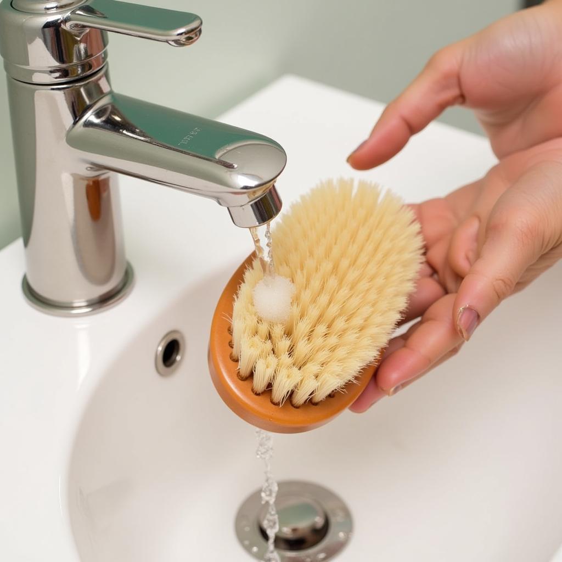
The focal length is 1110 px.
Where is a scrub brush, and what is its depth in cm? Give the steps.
Position in the image: (322, 311)
Endpoints: (248, 419), (388, 191)
Apparent span = √((388 − 248)² + (419 − 191)²) = 268 px
Physical span ≈ 12.0 cm
Depth = focal length × physical span / apparent span = 1110 × 12.0 / 268 = 49.7 cm
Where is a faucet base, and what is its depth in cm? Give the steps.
Position in the image: (80, 305)
Endpoints: (31, 305), (131, 289)
Apparent span = √((131 − 31)² + (305 − 289)²) = 101 px
Physical span ≈ 4.9 cm
Depth = focal length × physical span / apparent span = 1110 × 4.9 / 101 = 53.9 cm
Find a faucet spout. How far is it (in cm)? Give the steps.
Position in the image: (183, 155)
Endpoints: (78, 121), (274, 185)
Apparent span = √((274 − 78)² + (185 − 121)²) = 206 px
Physical span ≈ 8.4 cm
Depth = focal length × physical span / apparent span = 1110 × 8.4 / 206 = 45.3 cm
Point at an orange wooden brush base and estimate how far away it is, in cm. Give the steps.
Position in the image: (262, 402)
Endpoints: (212, 331), (323, 424)
Apparent span = √((323 − 212)² + (424 − 331)²) = 145 px
Physical span ≈ 6.2 cm
Depth = focal length × physical span / apparent span = 1110 × 6.2 / 145 = 47.5 cm
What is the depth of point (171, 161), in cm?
45.5
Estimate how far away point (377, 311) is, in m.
0.501
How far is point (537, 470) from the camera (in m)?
0.576
